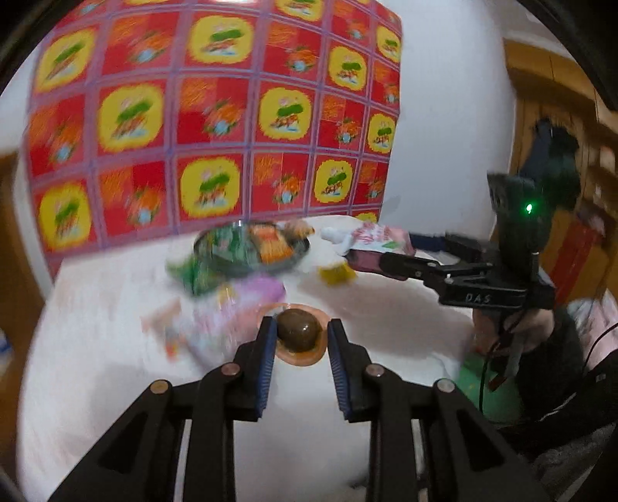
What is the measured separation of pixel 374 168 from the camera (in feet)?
1.941

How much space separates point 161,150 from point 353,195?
18.62 inches

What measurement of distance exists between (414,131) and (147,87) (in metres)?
0.727

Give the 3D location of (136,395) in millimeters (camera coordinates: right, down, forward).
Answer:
(-130, 105, 133)

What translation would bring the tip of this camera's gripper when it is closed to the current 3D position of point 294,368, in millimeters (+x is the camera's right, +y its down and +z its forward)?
(-4, 54, 55)

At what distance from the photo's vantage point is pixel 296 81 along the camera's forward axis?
14.48 inches

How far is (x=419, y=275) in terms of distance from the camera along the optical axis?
0.567 feet

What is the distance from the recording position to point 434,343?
21.5 centimetres

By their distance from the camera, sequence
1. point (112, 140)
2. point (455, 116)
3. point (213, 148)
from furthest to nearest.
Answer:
point (455, 116), point (213, 148), point (112, 140)

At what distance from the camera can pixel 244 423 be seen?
136 millimetres

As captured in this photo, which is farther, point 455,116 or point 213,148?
point 455,116

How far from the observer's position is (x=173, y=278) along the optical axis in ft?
0.900

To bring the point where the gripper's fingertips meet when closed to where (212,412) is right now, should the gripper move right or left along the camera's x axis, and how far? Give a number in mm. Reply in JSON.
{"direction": "left", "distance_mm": 25}

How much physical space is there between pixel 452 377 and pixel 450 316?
0.100 metres

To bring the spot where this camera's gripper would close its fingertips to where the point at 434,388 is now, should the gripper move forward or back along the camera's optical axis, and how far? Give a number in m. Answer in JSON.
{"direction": "back", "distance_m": 0.068}

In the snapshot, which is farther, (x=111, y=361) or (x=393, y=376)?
(x=111, y=361)

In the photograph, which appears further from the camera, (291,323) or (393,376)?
(291,323)

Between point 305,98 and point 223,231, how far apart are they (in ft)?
1.066

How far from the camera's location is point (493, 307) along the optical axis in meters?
0.129

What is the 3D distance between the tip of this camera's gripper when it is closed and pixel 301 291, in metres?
0.151

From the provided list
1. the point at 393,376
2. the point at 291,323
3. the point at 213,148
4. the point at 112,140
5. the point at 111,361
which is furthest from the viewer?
the point at 213,148

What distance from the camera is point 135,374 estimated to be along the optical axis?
0.149 metres

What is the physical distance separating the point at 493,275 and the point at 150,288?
1.176 ft

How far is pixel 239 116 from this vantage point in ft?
1.170

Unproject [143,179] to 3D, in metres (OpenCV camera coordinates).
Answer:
(-0.264, -0.141, 0.319)

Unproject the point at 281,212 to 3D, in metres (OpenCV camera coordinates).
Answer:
(-0.040, -0.110, 0.508)

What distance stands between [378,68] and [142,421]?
0.712m
